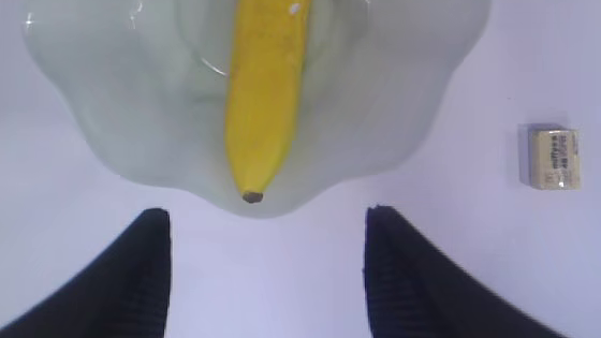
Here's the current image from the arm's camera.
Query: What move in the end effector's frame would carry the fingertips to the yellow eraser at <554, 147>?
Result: Right 6.1 inches; down 1.9 inches; forward 6.1 inches
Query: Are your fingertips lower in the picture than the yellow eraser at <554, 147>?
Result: Yes
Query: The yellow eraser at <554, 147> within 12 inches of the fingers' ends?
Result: Yes
